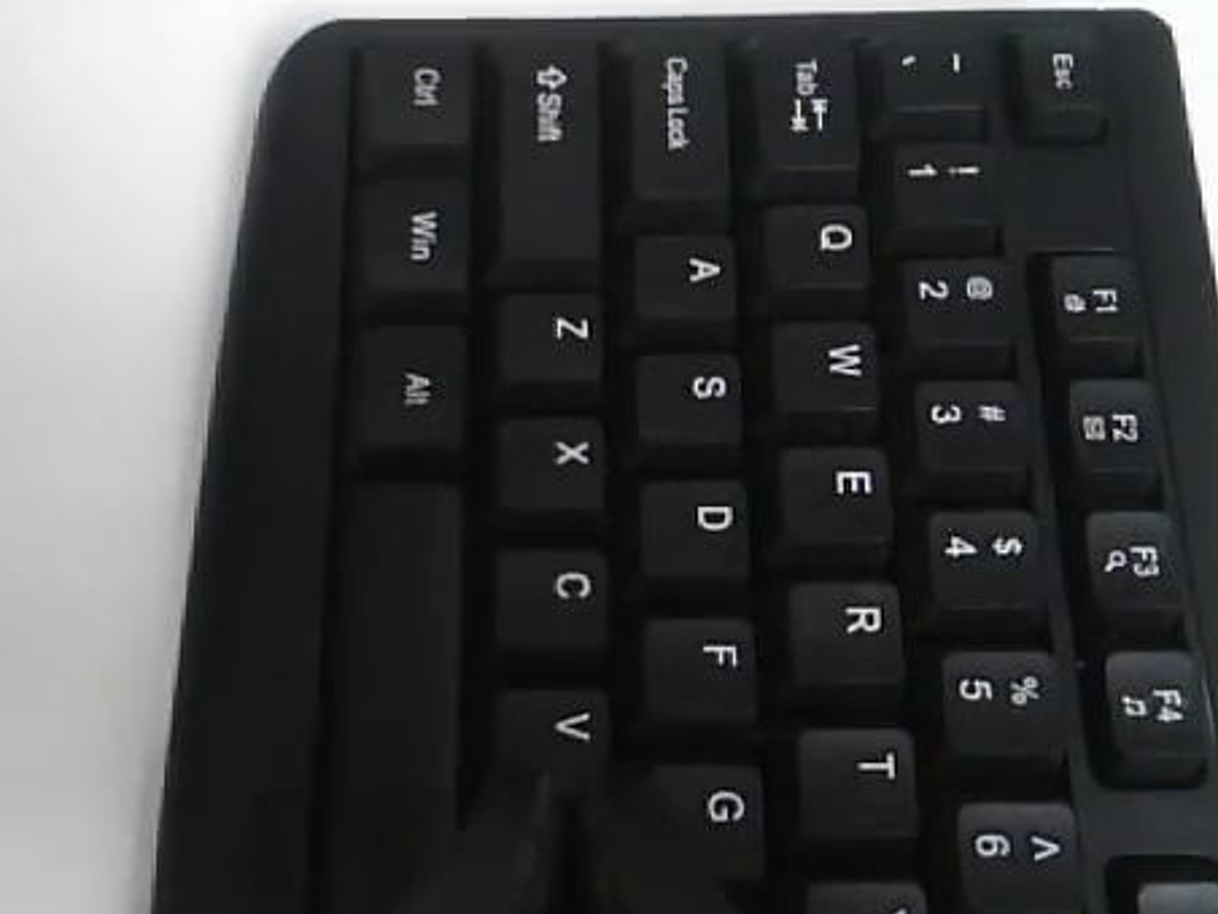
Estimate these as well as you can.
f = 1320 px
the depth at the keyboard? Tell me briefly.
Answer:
It's about 181 mm away.
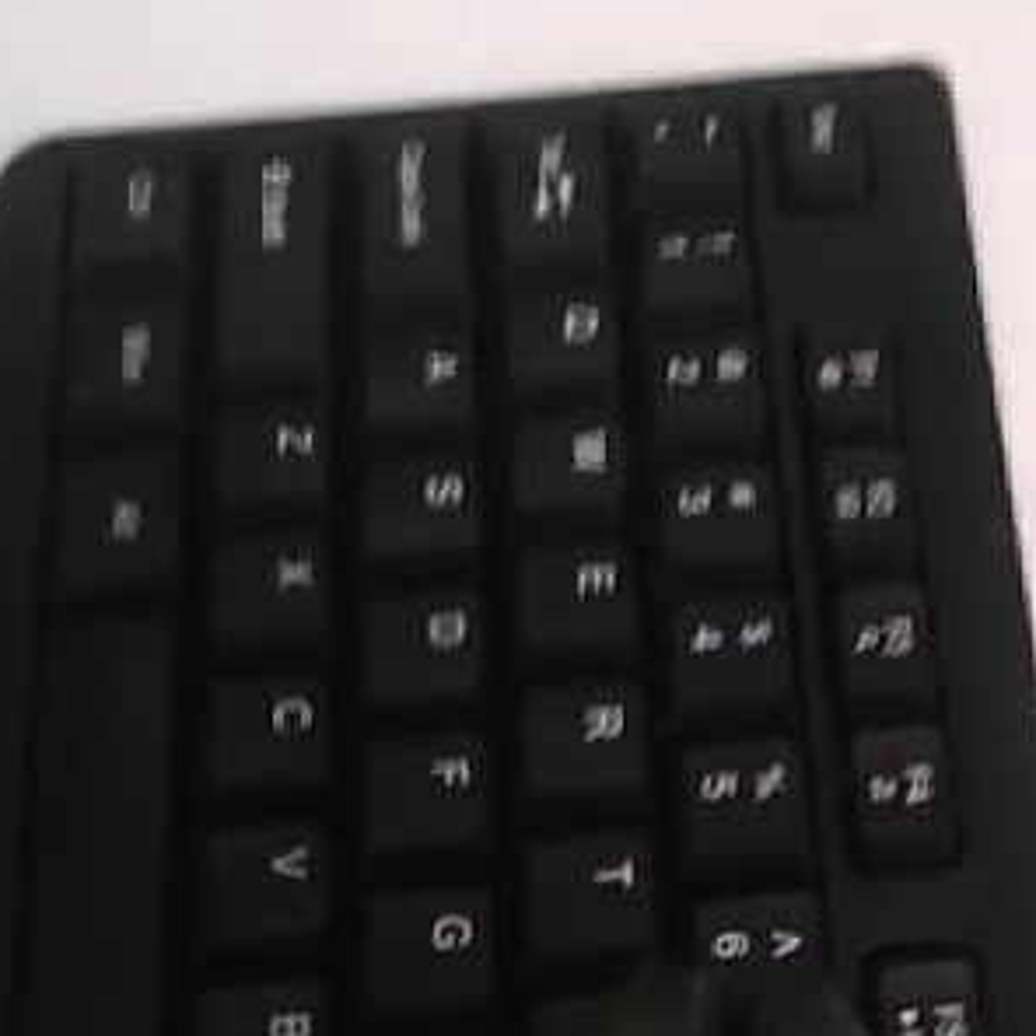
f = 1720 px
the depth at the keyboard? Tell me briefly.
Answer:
It's about 215 mm away.
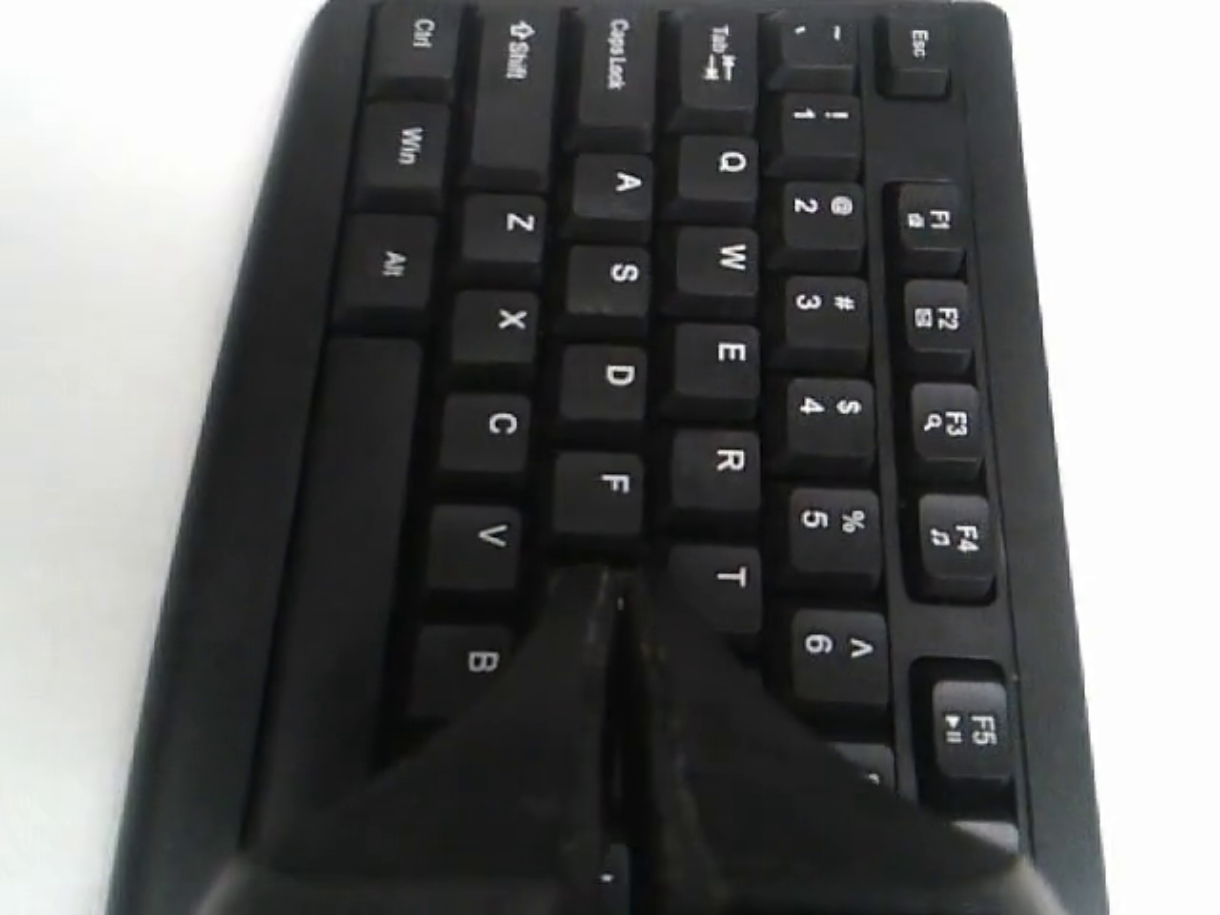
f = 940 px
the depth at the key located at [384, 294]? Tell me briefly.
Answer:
It's about 162 mm away.
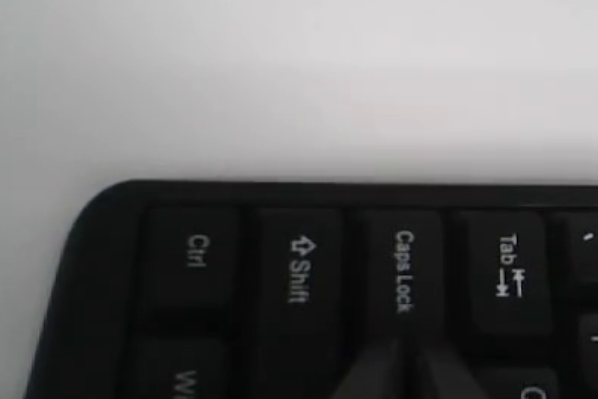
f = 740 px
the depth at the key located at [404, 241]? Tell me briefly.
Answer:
It's about 135 mm away.
